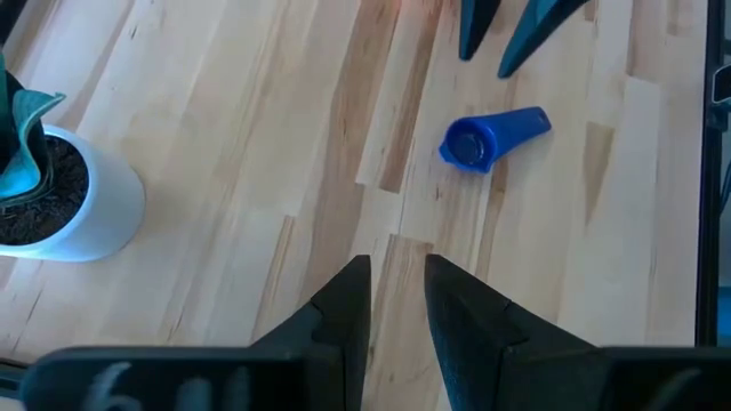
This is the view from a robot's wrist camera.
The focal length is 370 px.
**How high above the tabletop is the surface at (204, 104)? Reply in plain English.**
Its height is 0.000 metres.

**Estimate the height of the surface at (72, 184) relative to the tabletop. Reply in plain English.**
It's 0.069 metres up.

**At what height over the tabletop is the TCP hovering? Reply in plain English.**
I'd estimate 0.238 metres.

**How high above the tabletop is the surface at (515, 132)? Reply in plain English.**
Its height is 0.022 metres.

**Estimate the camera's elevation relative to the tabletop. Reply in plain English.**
It's 0.348 metres up.

